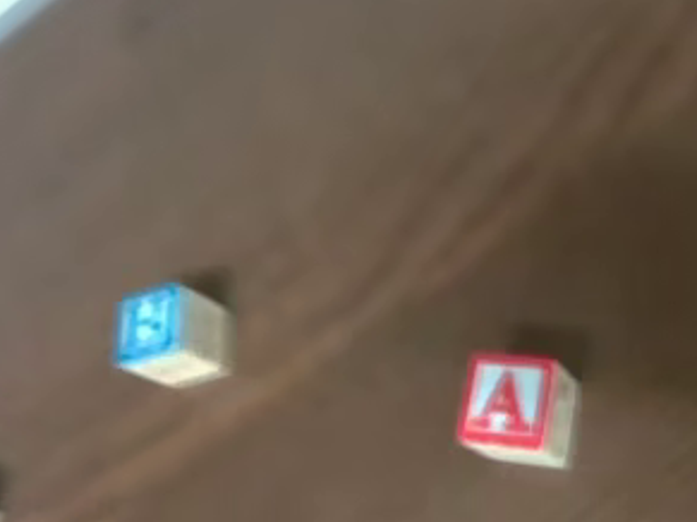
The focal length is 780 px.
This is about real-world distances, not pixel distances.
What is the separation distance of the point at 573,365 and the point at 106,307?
0.746ft

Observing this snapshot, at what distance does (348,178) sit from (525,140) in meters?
0.081

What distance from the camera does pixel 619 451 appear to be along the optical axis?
0.243m

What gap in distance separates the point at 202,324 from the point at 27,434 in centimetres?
11.1

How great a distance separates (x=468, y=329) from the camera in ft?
0.951

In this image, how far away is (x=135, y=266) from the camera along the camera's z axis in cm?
39.1

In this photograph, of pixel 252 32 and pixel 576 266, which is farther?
pixel 252 32

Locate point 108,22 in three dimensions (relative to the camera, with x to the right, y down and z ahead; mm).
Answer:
(-132, -135, 485)

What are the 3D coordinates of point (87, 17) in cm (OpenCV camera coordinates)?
(-14.8, -14.1, 49.7)

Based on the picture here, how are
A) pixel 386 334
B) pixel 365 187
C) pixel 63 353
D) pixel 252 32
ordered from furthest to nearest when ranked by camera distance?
pixel 252 32, pixel 63 353, pixel 365 187, pixel 386 334

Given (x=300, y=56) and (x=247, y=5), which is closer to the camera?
(x=300, y=56)

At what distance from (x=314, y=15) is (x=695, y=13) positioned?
18.8 cm

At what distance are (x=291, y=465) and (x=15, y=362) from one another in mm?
169

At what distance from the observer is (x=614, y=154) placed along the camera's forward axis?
289 millimetres

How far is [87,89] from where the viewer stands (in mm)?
467

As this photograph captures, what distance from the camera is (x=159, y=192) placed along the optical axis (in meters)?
0.404

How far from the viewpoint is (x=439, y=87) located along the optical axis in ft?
1.133

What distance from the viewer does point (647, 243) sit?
0.268 meters

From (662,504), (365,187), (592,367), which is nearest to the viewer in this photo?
(662,504)

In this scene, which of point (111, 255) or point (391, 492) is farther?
point (111, 255)

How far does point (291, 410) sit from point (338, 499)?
4.3 cm

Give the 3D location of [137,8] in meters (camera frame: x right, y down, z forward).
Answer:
(-0.115, -0.142, 0.476)

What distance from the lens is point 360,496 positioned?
11.19 inches
